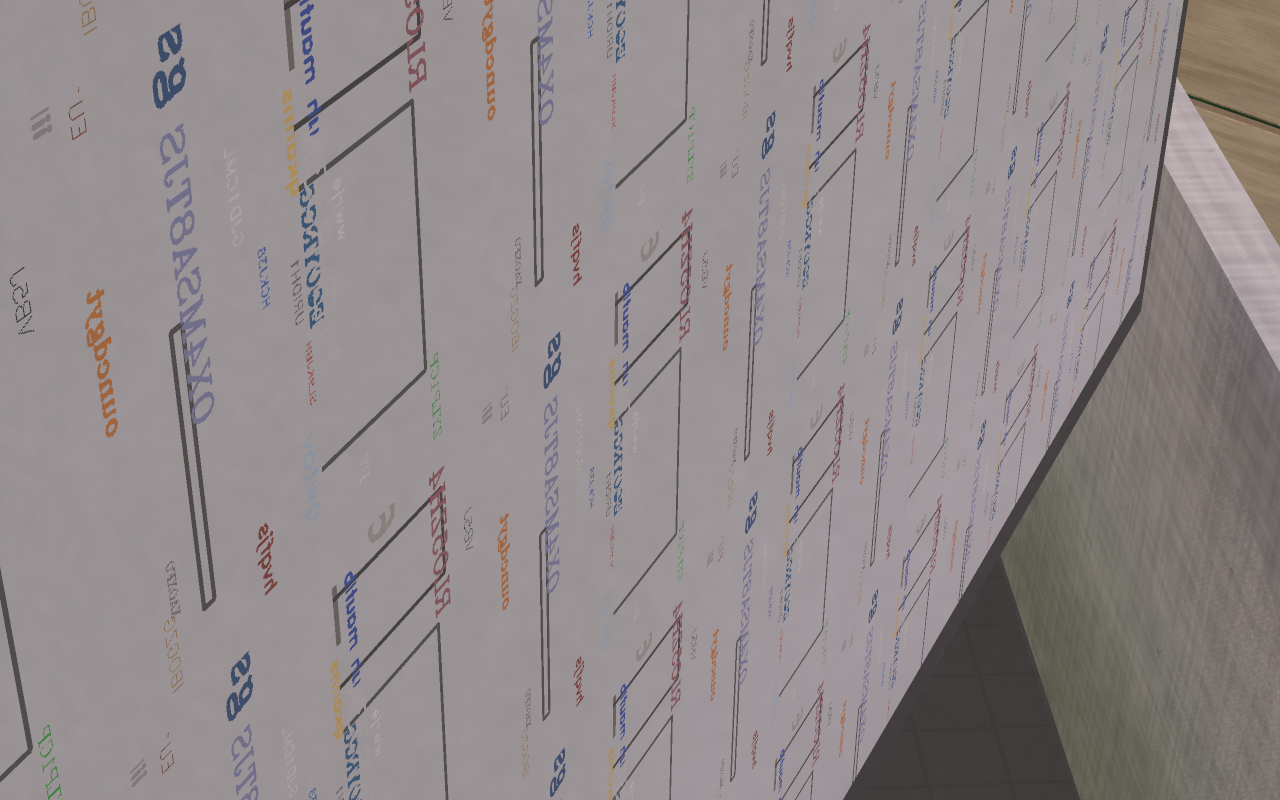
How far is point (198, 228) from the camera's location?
199 mm

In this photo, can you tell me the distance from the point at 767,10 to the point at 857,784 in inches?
8.45

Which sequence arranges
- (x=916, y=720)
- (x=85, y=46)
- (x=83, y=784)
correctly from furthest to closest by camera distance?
(x=916, y=720) > (x=83, y=784) > (x=85, y=46)

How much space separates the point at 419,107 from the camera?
23.0cm

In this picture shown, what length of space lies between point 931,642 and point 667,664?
175 mm

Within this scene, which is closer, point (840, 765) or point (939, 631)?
point (840, 765)

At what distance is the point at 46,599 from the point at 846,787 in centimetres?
29.8

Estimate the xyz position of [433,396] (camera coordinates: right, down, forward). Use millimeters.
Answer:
(-23, 0, 249)

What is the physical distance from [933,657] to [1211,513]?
18.2cm

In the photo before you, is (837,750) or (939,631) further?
(939,631)

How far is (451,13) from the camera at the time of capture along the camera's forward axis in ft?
0.76

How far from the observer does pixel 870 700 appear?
1.538ft

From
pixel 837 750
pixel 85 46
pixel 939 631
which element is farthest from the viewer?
pixel 939 631

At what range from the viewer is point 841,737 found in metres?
0.45

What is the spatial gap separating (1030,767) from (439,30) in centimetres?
47.6

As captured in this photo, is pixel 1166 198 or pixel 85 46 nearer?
pixel 85 46

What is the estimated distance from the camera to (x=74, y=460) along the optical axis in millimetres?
190

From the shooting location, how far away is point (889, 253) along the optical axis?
0.40 meters

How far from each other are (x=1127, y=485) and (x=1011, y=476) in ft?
0.74

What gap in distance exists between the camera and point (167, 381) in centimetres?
20.0

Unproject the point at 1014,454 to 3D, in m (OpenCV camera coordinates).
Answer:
(0.088, 0.013, 0.539)

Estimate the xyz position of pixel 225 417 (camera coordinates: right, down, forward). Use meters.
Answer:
(-0.038, 0.002, 0.211)

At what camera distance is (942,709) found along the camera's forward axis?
26.94 inches
